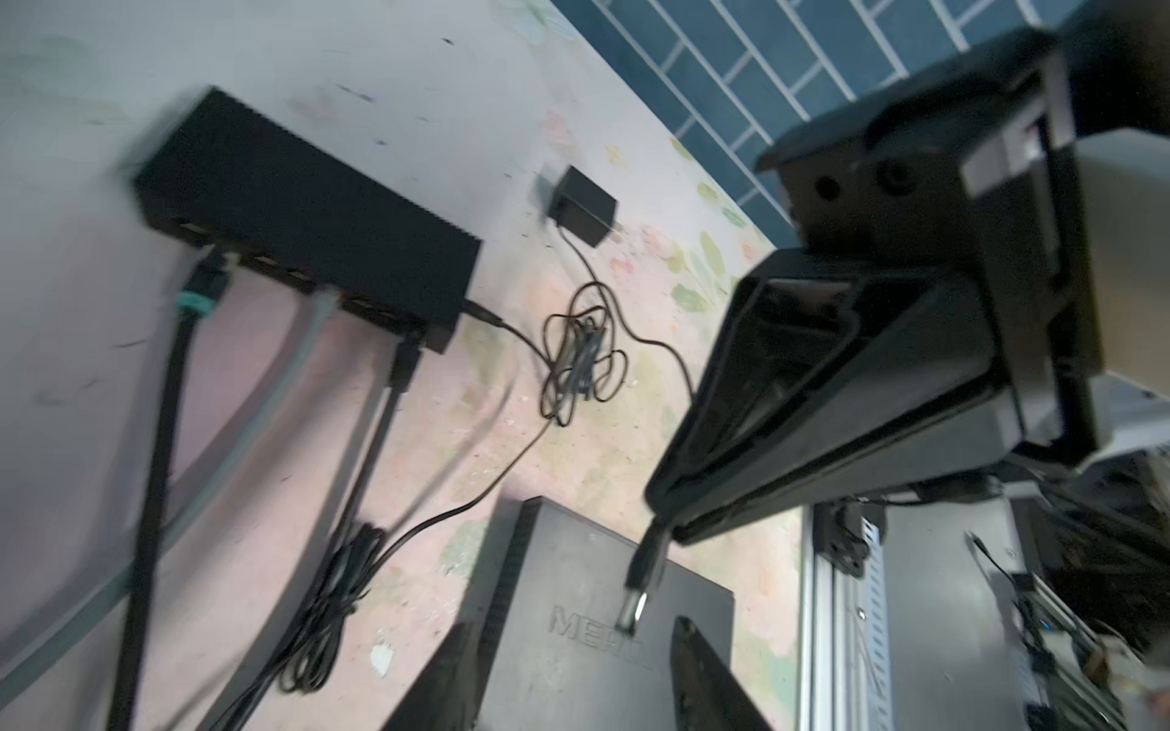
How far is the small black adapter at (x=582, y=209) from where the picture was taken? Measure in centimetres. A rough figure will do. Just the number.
32
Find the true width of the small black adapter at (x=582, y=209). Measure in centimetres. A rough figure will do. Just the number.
5
